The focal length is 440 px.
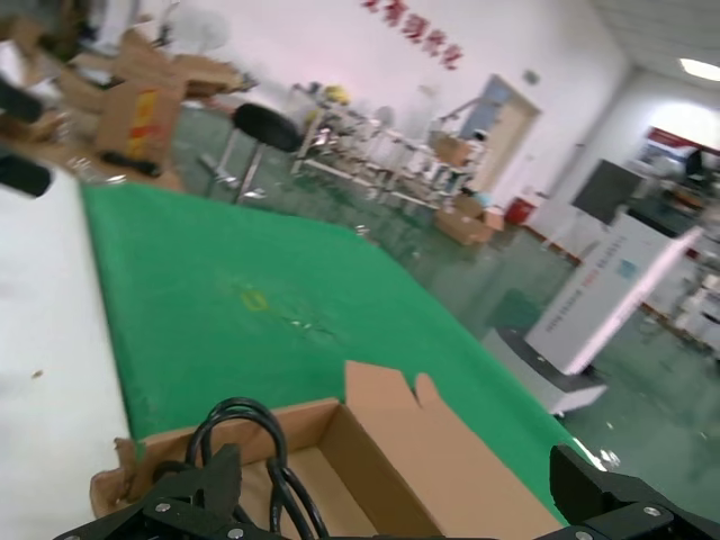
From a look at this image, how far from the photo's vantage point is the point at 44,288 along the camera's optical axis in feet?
1.393

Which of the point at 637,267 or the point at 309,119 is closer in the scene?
the point at 637,267

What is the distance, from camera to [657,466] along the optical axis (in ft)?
8.273

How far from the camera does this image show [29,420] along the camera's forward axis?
310 millimetres

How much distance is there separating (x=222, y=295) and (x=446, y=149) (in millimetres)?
5068

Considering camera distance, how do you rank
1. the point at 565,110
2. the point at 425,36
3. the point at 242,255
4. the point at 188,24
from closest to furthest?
the point at 242,255 < the point at 188,24 < the point at 425,36 < the point at 565,110

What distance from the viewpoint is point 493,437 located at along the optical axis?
563 millimetres

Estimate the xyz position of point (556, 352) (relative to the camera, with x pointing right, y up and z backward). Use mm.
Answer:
(1014, -419, -2295)

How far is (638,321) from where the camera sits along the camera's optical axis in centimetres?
521.3

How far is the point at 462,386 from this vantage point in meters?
0.637

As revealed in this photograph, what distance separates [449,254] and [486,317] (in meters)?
1.184

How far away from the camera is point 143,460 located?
10.64 inches

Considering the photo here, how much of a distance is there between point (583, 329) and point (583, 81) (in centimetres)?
549.2

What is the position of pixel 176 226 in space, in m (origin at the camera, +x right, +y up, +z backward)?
(-0.273, 0.067, -0.644)

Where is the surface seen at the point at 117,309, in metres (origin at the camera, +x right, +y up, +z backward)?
(-0.245, -0.037, -0.437)

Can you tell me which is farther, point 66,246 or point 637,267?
point 637,267

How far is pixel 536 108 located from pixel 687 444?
481.6 centimetres

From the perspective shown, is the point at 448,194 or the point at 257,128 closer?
the point at 257,128

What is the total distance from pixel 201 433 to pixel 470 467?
1.036 ft

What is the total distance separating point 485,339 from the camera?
2363 millimetres

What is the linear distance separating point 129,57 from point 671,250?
234.9 cm

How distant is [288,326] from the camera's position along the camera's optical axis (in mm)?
558

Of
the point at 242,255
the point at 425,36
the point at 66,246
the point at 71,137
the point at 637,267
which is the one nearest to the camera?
the point at 66,246
